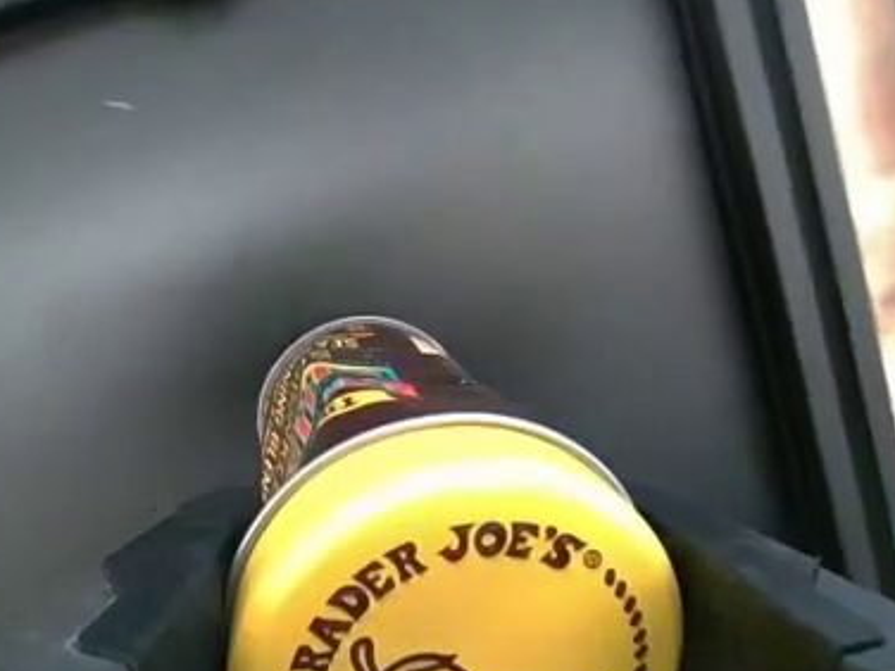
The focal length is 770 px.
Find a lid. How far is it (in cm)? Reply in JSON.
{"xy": [455, 622], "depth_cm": 7.7}
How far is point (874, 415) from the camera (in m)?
0.19
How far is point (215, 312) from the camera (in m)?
0.18
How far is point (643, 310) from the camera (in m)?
0.19
